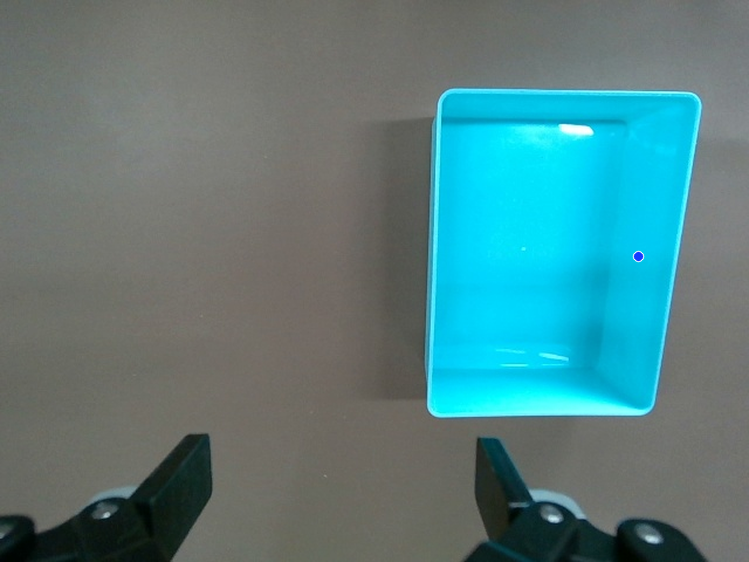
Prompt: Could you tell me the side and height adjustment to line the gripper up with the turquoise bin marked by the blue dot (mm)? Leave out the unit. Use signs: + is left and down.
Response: -298, -50

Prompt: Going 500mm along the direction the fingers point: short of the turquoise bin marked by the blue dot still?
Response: No

